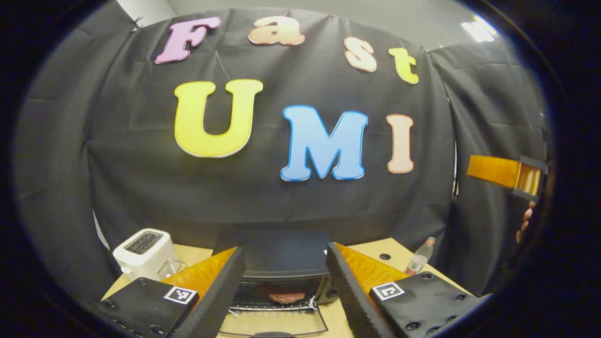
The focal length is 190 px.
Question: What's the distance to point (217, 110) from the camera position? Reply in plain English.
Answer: The camera is 23.7 in from point (217, 110).

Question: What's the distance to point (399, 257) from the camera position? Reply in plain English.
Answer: The camera is 24.3 in from point (399, 257).

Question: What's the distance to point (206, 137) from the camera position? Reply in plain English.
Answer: The camera is 23.4 in from point (206, 137).

